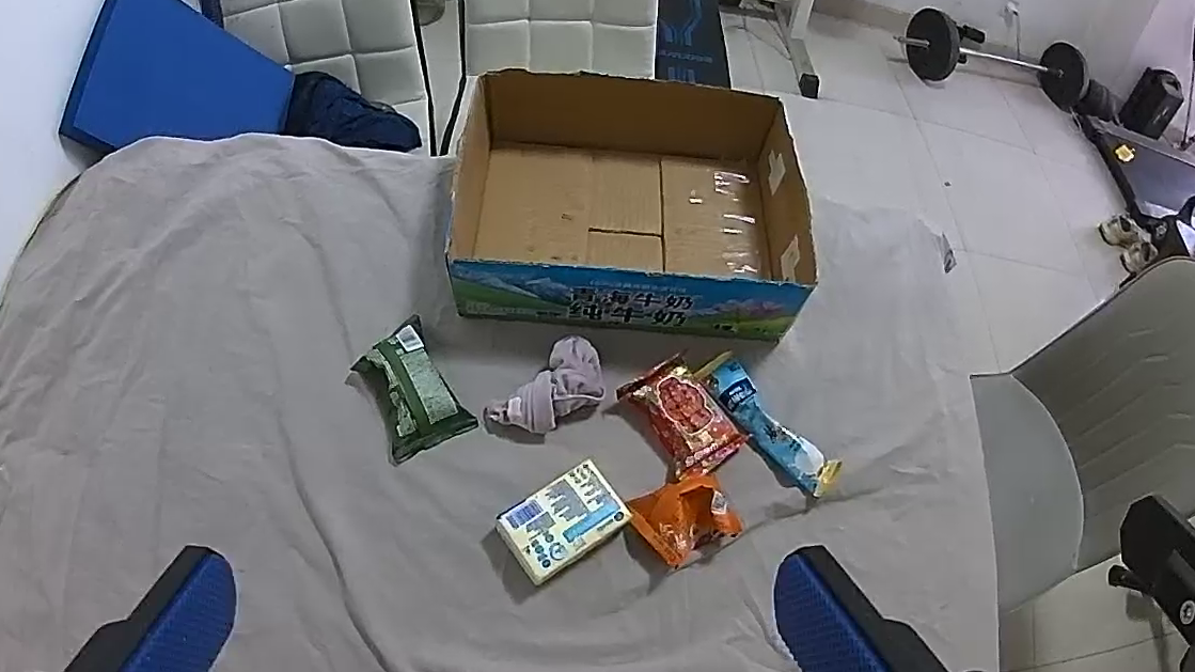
Planning a pinch grasp: is the orange snack bag seen at x=691, y=511 narrower than the 10 centimeters finger gap? Return a boolean.
true
